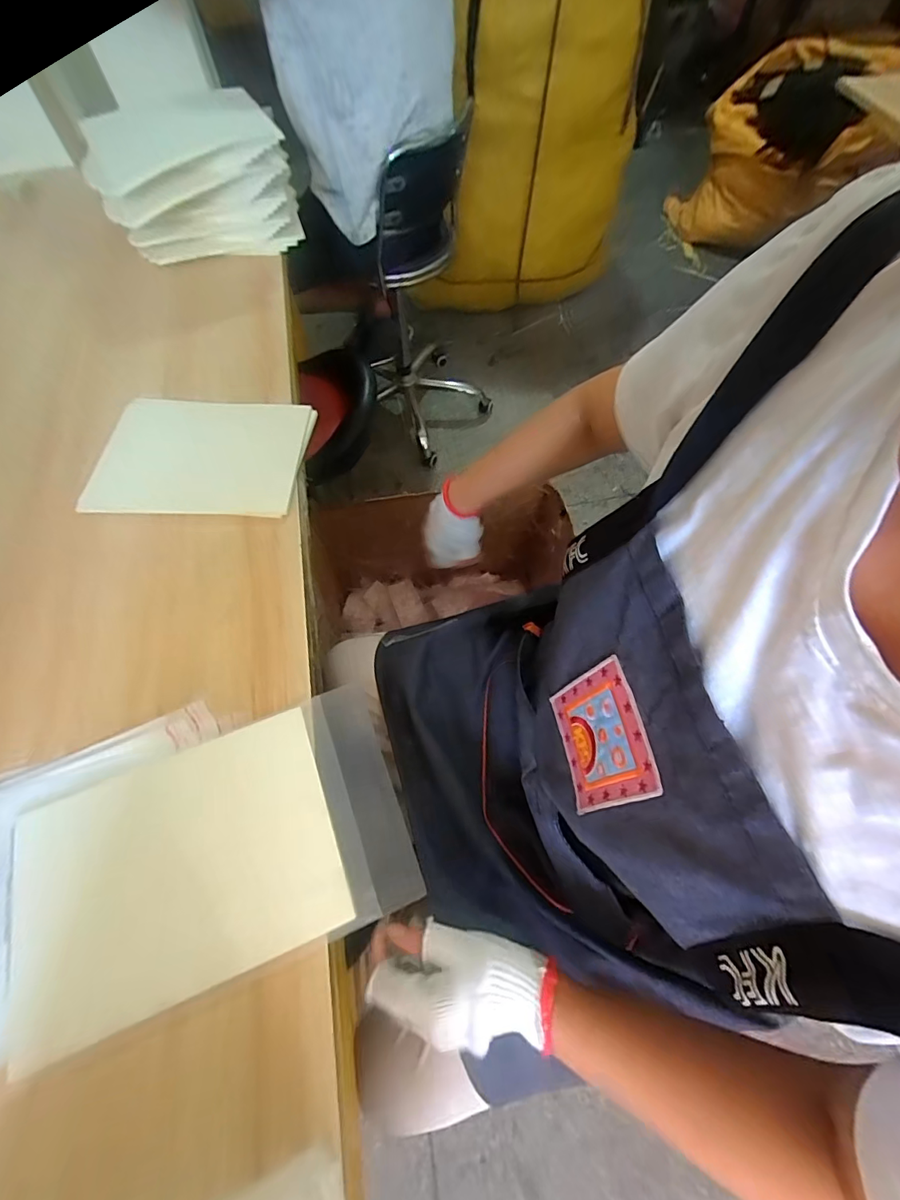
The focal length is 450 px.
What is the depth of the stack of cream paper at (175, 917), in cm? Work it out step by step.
Edges: (0, 1044), (351, 891)
True size: about 32.9 cm
Size in pixels = sqrt((351 - 0)^2 + (1044 - 891)^2) = 383 px
Depth = focal length * true size / size in pixels = 450 * 32.9 / 383 = 38.7 cm
